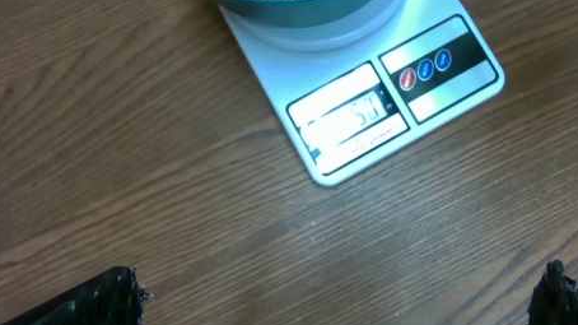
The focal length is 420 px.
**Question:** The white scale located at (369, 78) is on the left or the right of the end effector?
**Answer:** Right!

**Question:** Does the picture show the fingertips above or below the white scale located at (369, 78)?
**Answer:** In the picture, the fingertips are below the white scale located at (369, 78).

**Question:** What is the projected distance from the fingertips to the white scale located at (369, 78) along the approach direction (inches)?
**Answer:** 8.1 inches in the pointing direction.

